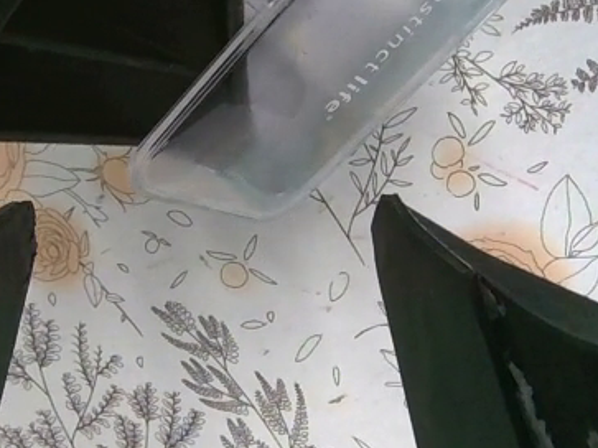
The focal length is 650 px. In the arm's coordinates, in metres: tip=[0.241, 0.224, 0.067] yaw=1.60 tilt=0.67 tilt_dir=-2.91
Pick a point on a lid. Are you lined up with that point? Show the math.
Lid: at (247, 116)
Where the gripper would land if lowered vertically: (234, 157)
Gap right in the image ≈ 0.010 m
Gap up in the image ≈ 0.022 m
Image right, in the arm's axes = (cos(yaw), sin(yaw)) = (cos(1.60), sin(1.60)) = (-0.029, 1.000)
Image up, in the arm's axes = (-sin(yaw), cos(yaw)) = (-1.000, -0.029)
Move = gap right × image right + gap up × image up = 0.010 × (-0.029, 1.000) + 0.022 × (-1.000, -0.029) = (-0.022, 0.009) m
Goal = tip + move = (0.241, 0.224) + (-0.022, 0.009) = (0.219, 0.233) m
Length of the move = √((-0.022)² + 0.009²) = 0.024 m
Lined up (within 0.02 m)? 0.024 ≥ 0.02, so no
